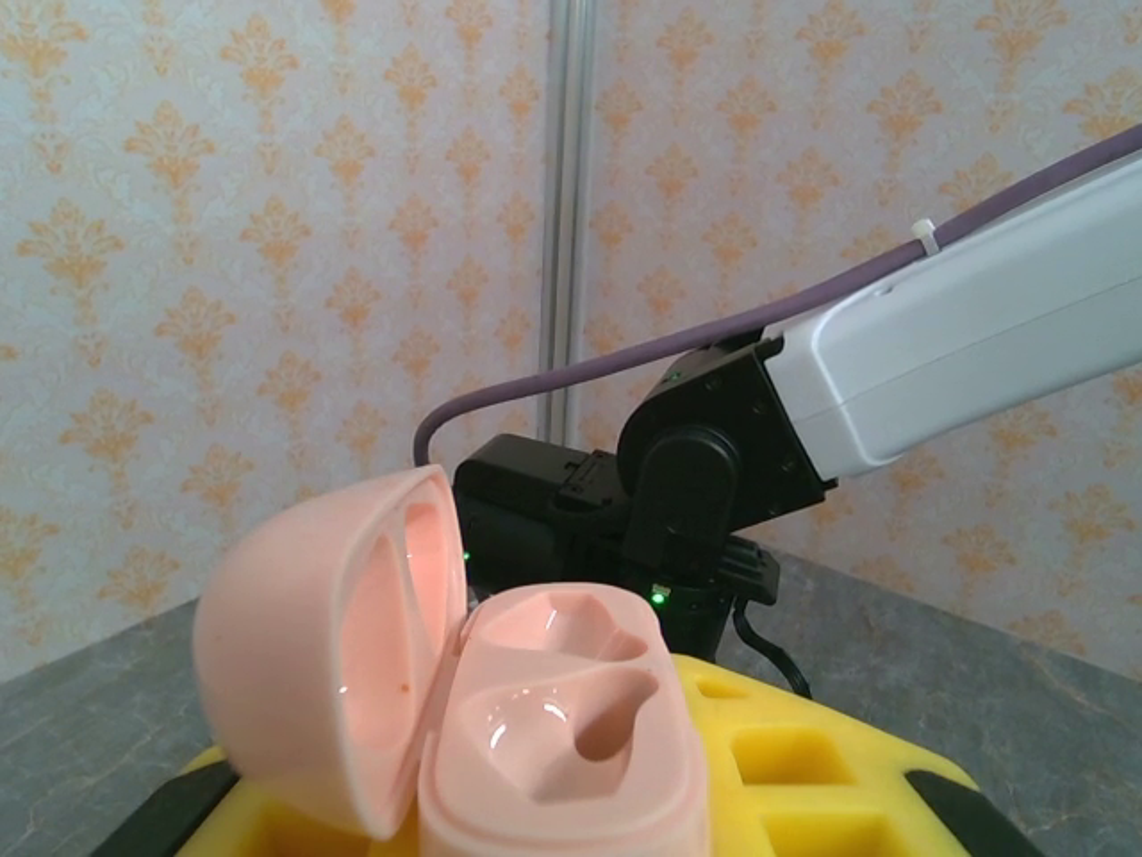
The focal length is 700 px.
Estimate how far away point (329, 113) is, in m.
0.560
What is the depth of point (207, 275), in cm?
51.9
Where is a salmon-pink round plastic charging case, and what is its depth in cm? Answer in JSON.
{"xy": [554, 732], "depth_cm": 6.3}
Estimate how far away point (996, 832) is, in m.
0.053
